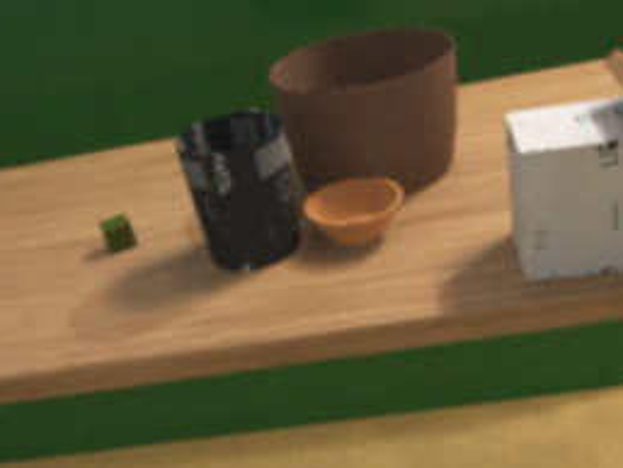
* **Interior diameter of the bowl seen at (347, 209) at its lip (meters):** 0.091
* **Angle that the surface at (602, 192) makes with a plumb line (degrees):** 0
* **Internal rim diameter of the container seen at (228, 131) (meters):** 0.102
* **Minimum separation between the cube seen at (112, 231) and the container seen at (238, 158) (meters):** 0.094
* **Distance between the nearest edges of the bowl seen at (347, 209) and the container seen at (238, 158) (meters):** 0.008
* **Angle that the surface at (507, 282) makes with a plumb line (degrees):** 90
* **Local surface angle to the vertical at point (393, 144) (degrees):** 5
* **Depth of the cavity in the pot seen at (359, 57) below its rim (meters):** 0.130
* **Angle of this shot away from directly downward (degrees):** 62
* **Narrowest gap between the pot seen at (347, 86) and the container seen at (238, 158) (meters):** 0.046
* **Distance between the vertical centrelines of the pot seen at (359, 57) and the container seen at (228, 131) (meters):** 0.198
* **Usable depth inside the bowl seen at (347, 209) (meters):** 0.031
